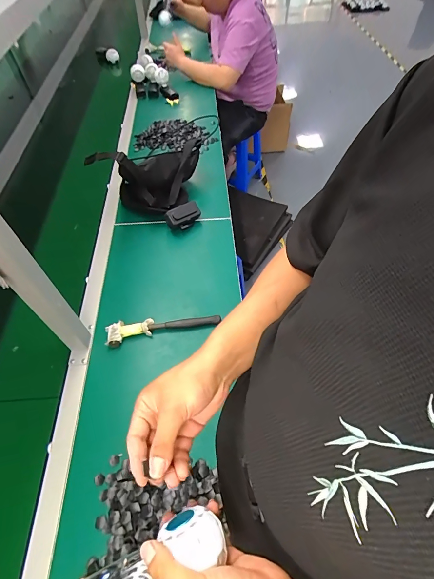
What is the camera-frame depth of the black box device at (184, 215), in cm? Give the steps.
Edges: (167, 224), (199, 208)
Actual span across the view ≈ 10.2 cm
Span in pixels = sqrt((199 - 167)^2 + (224 - 208)^2) = 36 px
Focal length ≈ 310 px
Depth = focal length * actual span / span in pixels = 310 * 10.2 / 36 = 87.8 cm
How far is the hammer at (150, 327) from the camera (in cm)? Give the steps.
Edges: (105, 341), (220, 316)
Actual span across the view ≈ 27.0 cm
Span in pixels = sqrt((220 - 105)^2 + (341 - 316)^2) = 118 px
Depth = focal length * actual span / span in pixels = 310 * 27.0 / 118 = 70.9 cm
